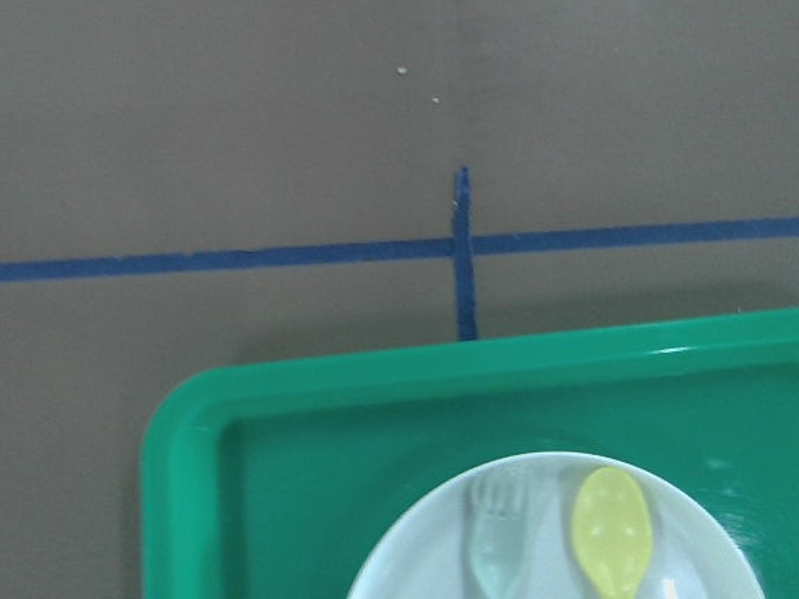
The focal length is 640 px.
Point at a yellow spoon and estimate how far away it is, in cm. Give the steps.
Location: (612, 540)
Edge pixels: (571, 532), (651, 532)
Apparent size = 651 − 571 = 80 px
Physical size ≈ 3.5 cm
Distance = focal length × physical size ÷ apparent size = 640 × 3.5 ÷ 80 = 28.0 cm
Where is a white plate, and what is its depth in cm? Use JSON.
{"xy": [418, 560], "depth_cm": 28.4}
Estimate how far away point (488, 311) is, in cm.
31.0
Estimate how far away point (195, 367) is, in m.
0.309
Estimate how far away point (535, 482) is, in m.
0.287
